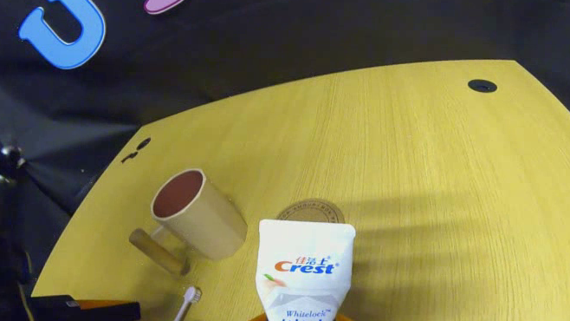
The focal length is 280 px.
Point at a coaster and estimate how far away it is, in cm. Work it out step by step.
Pixel: (313, 210)
Endpoints: (285, 208), (341, 211)
Span in the image = √((341 − 285)² + (211 − 208)²) = 56 px
Real span ≈ 6.8 cm
Depth = focal length × real span ÷ span in the image = 280 × 6.8 ÷ 56 = 34.0 cm
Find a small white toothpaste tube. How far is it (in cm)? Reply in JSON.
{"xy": [306, 249], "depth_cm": 13.0}
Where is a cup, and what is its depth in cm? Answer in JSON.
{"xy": [194, 212], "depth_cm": 25.6}
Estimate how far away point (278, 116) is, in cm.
50.6
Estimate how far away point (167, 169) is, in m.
0.540
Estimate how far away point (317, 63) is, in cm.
52.3
